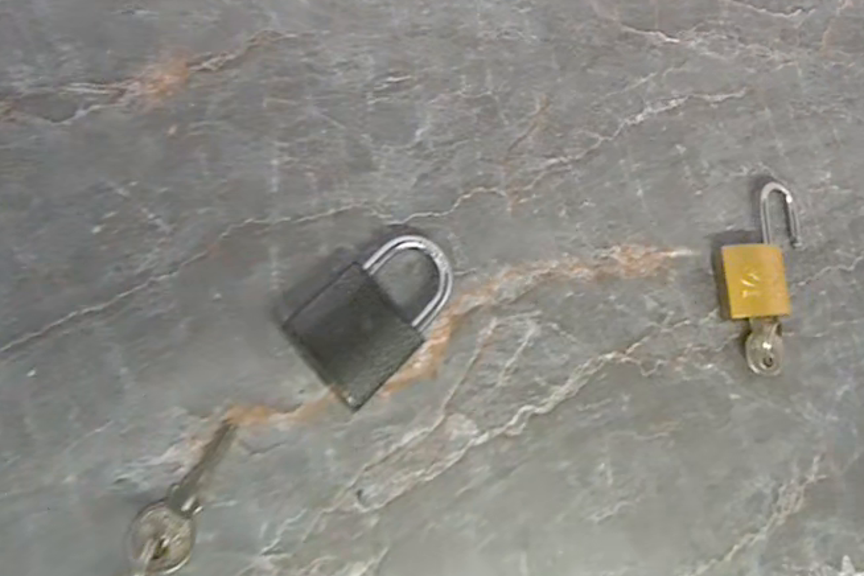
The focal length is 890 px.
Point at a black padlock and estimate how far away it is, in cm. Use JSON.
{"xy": [346, 329], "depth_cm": 26.0}
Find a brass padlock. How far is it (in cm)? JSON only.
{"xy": [751, 263], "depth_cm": 31.7}
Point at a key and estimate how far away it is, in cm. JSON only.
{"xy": [161, 527], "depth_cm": 23.9}
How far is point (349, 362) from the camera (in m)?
0.26
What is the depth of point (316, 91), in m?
0.29
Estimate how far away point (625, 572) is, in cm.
28.0
